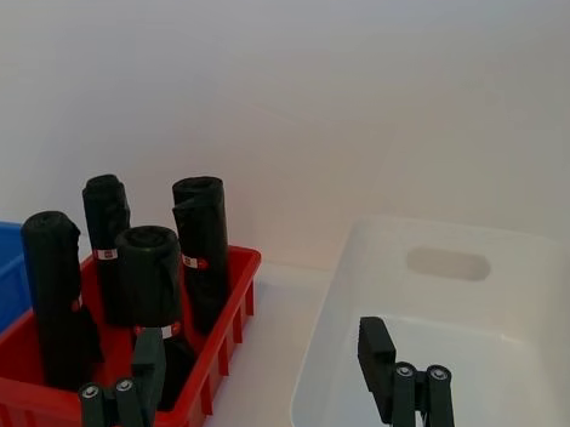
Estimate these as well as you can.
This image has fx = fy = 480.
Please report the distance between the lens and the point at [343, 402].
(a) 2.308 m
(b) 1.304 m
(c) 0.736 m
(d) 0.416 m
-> d
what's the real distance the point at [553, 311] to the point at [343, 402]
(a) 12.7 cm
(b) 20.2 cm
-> b
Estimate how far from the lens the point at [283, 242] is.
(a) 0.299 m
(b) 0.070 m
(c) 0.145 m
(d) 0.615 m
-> d
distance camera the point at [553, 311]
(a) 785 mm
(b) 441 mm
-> b
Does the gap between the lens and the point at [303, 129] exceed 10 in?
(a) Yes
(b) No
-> a
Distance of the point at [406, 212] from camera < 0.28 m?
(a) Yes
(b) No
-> b
